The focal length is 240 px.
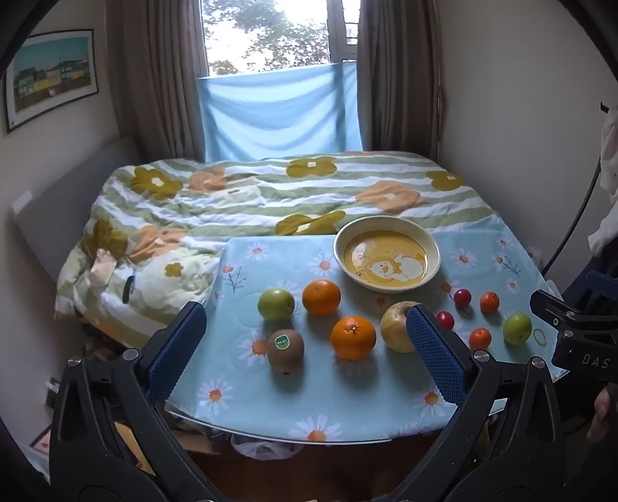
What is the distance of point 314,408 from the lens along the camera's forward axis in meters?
0.235

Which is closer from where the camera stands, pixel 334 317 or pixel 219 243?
pixel 334 317

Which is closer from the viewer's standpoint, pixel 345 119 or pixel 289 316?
pixel 289 316

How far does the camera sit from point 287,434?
0.208 metres

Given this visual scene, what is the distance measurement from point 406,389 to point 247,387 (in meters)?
0.206

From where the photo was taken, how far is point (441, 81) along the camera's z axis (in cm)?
111.8

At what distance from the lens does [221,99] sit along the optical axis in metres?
1.353

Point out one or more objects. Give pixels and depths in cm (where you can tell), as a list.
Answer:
- empty yellow-and-cream bowl (386, 253): 43.6 cm
- green apple (275, 304): 32.2 cm
- flowered striped quilt (270, 193): 104.2 cm
- yellow-brown apple (398, 326): 26.1 cm
- rubber band (540, 337)
- blue daisy cloth (340, 402): 24.0 cm

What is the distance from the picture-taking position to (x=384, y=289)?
336 mm

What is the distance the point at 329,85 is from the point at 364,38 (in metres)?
0.426

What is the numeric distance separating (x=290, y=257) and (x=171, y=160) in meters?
1.317

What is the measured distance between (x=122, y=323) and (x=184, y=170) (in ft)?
3.336

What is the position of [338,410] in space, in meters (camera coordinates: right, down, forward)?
(0.037, 0.212, 0.231)

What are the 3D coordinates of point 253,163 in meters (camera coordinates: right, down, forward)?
(-0.305, -0.403, 1.271)

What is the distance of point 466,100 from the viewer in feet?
3.140

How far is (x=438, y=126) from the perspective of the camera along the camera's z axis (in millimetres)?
1293

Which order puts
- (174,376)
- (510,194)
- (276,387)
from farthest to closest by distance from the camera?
1. (510,194)
2. (276,387)
3. (174,376)

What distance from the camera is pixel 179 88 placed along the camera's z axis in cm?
112.8
